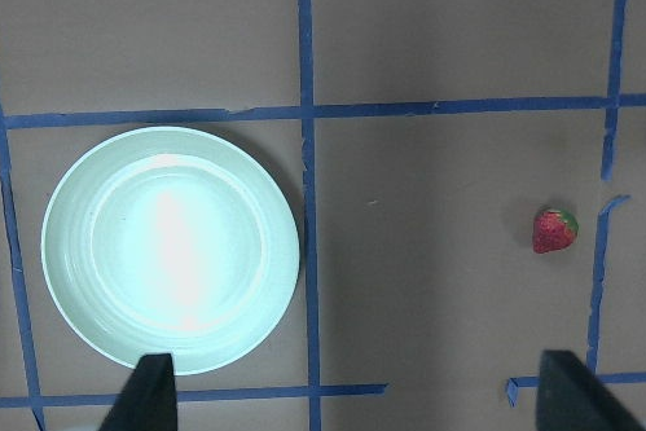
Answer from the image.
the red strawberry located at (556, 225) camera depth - 18.3 in.
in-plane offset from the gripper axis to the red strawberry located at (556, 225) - Right 6.6 in, then down 1.1 in.
